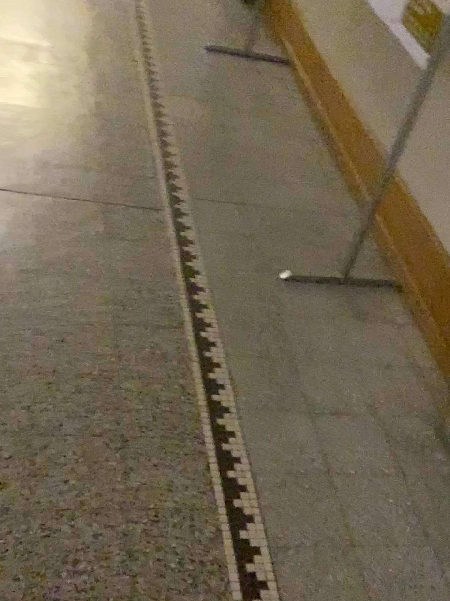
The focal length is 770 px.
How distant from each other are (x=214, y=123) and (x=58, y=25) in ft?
3.30

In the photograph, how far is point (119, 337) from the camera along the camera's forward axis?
207 cm

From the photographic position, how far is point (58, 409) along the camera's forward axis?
181 centimetres

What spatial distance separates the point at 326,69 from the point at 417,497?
2.26m

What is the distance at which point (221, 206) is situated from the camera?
272 cm

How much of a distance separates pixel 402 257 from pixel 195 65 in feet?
5.34

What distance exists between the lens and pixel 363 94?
10.1ft

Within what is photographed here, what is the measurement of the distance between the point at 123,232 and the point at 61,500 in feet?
3.46

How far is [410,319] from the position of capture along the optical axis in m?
2.44

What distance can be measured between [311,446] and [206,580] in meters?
0.48

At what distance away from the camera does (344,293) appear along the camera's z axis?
2479 mm

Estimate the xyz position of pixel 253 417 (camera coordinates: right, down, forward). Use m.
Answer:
(0.07, 0.30, 1.95)

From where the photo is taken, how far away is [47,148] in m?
2.75

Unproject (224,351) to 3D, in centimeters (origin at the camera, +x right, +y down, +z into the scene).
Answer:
(0, 14, 212)

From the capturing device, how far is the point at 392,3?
225 centimetres

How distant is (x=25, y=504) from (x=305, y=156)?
204cm

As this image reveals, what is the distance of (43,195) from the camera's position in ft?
8.24

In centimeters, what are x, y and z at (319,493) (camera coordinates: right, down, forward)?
(22, 46, 180)
